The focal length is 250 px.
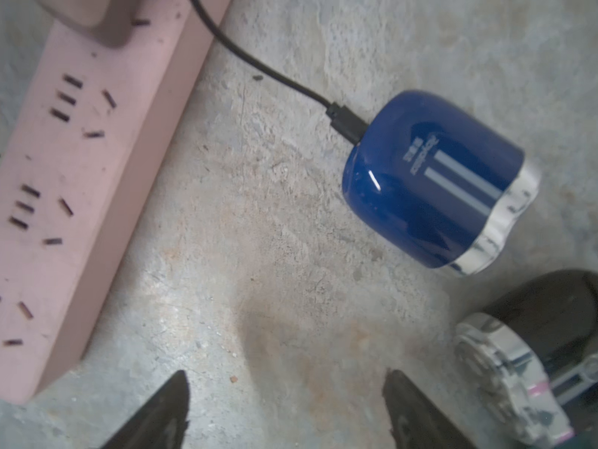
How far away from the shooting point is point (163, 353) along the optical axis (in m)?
0.124

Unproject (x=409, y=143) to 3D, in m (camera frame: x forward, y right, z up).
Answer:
(0.100, 0.042, 0.028)

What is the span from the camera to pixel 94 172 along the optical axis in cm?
9.7

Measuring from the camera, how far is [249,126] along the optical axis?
0.418 feet

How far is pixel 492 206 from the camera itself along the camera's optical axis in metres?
0.099

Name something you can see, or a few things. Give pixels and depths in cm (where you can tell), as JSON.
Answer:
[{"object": "blue electric shaver", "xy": [431, 183], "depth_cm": 9.9}, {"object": "black cable", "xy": [261, 66]}]

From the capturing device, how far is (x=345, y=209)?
130mm

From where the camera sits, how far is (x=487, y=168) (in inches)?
3.93

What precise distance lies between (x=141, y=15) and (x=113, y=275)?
0.348 ft

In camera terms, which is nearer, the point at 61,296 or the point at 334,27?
the point at 61,296

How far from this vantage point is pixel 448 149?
10.0 centimetres

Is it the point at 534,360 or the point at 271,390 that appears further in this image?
the point at 271,390

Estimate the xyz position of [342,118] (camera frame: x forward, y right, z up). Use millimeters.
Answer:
(125, 21, 47)

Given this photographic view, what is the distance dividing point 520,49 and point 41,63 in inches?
8.43

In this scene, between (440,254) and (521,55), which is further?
(521,55)

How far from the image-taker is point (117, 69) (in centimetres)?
9.6

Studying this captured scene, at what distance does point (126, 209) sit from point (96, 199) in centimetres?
1.4

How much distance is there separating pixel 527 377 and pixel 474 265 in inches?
1.82
